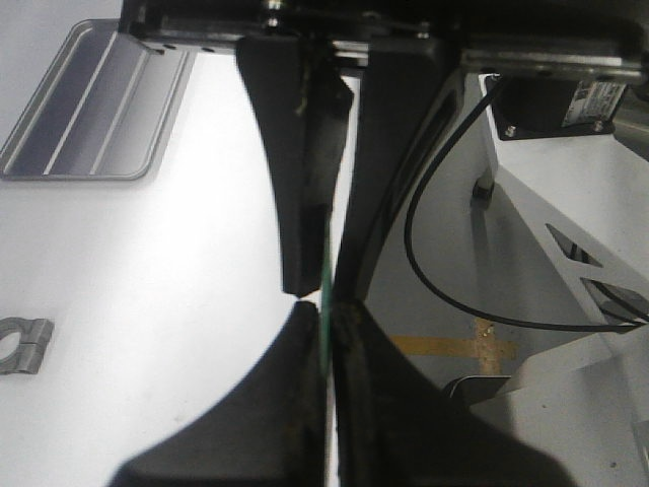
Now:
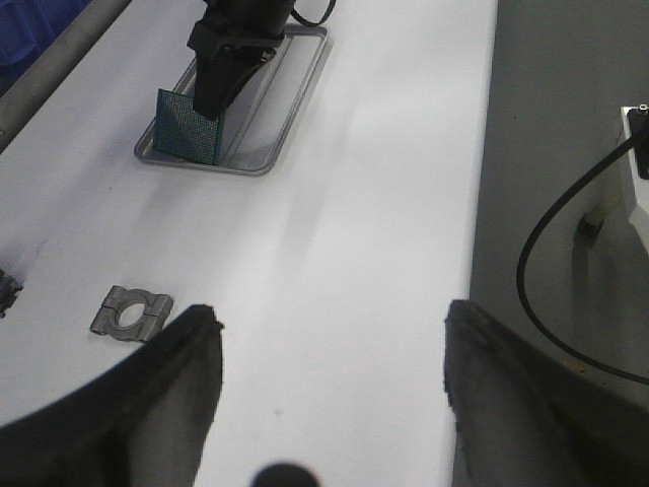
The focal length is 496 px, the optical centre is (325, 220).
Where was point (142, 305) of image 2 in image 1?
[18, 334]
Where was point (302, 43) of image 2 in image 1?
hidden
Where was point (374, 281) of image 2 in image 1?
[266, 270]
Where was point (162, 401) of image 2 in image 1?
on the gripper
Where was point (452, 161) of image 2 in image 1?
hidden
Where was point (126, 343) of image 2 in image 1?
[5, 376]
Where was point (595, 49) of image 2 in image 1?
hidden
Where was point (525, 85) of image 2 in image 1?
hidden
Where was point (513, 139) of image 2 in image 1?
hidden
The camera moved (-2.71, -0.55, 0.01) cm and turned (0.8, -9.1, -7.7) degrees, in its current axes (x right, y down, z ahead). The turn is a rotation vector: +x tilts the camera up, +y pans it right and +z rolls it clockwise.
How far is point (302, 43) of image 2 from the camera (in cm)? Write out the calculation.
Same point in image 1: hidden, so can't triangulate
Depth by eye ≈ 57.8 cm
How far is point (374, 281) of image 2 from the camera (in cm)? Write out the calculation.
Same point in image 1: (266, 270)
Lens distortion: small
Without the rotation = (266, 270) rotated by (-0.8, 9.1, 7.7) degrees = (338, 274)
Disparity in x = 338 − 374 = -36 px
Pixels from centre = 338 − 325 = 13 px
Depth = (focal length × move right − pixels from centre × move ahead) / disparity = (496 × (-2.71) − 13 × 0.01) / (-36) = (-1344.16 − 0.13) / (-36) = -1344.29 / (-36) = 37.3 cm
